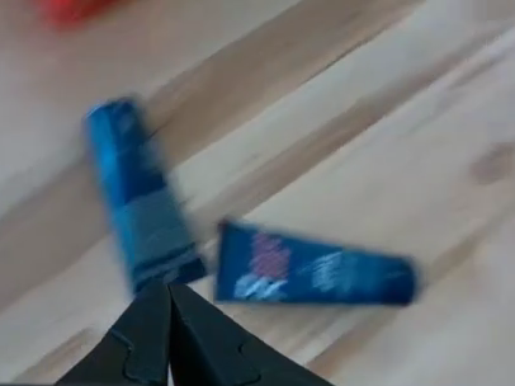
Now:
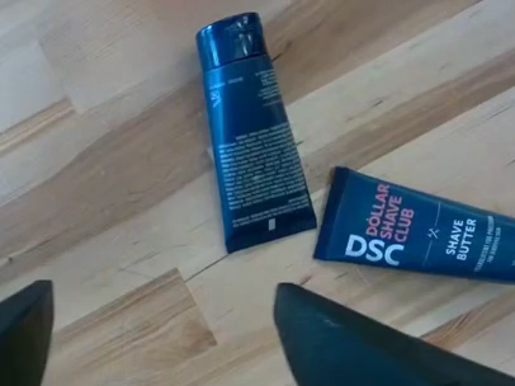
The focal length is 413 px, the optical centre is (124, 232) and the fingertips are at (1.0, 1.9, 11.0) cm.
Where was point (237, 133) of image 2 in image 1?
[129, 200]
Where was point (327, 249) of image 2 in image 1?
[226, 291]
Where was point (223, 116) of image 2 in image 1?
[117, 186]
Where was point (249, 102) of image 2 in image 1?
[134, 173]
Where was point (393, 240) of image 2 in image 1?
[276, 277]
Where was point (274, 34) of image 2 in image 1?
[156, 109]
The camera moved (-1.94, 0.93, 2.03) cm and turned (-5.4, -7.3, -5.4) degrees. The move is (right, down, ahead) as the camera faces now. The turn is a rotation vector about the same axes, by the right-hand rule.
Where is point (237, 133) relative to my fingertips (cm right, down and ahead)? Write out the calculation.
Same point in image 1: (129, 200)
Lens distortion: small
Corrected for the turn = (129, 200) rotated by (5.4, 7.3, 5.4) degrees = (187, 163)
Parallax in x = 187 - 237 = -50 px
Pixels from centre = 187 - 124 = 63 px
Depth = (focal length * move right - pixels from centre * move ahead) / parallax = (413 * (-1.94) - 63 * 2.03) / (-50) = (-801.22 - 127.89) / (-50) = -929.11 / (-50) = 18.6 cm
Right of the camera = (x - centre x) * depth / focal length = (237 - 124) * 18.6 / 413 = 5.1 cm
Down from the camera = (y - centre y) * depth / focal length = (133 - 232) * 18.6 / 413 = -4.5 cm
Offset = (right, down, depth) - fingertips = (5.1, -4.5, 18.6) - (1.0, 1.9, 11.0) = (4.1, -6.4, 7.6) cm
Between the fingers? no
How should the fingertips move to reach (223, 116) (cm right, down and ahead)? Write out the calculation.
Same point in image 1: (117, 186)
Lens distortion: small
Corrected for the turn = (117, 186) rotated by (5.4, 7.3, 5.4) degrees = (176, 148)
Parallax in x = 176 - 223 = -47 px
Pixels from centre = 176 - 124 = 52 px
Depth = (focal length * move right - pixels from centre * move ahead) / parallax = (413 * (-1.94) - 52 * 2.03) / (-47) = (-801.22 - 105.56) / (-47) = -906.78 / (-47) = 19.3 cm
Right of the camera = (x - centre x) * depth / focal length = (223 - 124) * 19.3 / 413 = 4.6 cm
Down from the camera = (y - centre y) * depth / focal length = (116 - 232) * 19.3 / 413 = -5.4 cm
Offset = (right, down, depth) - fingertips = (4.6, -5.4, 19.3) - (1.0, 1.9, 11.0) = (3.6, -7.3, 8.3) cm
Between the fingers? no
